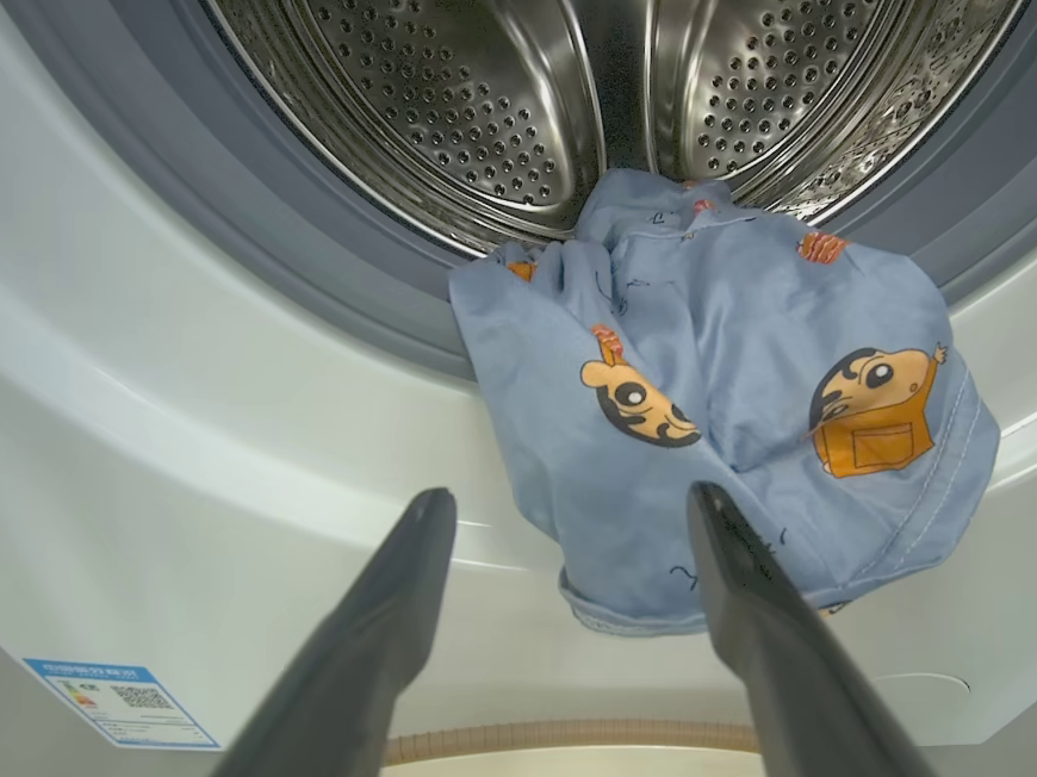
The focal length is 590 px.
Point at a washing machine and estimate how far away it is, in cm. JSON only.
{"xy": [64, 460], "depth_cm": 18.7}
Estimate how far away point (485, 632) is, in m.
0.266
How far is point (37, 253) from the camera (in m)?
0.157
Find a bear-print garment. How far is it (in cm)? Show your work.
Pixel: (732, 389)
Opposite edges: (509, 481), (942, 297)
Apparent size = √((942 − 509)² + (481 − 297)²) = 470 px
Physical size ≈ 14.3 cm
Distance from the camera = focal length × physical size ÷ apparent size = 590 × 14.3 ÷ 470 = 18.0 cm
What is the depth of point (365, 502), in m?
0.227
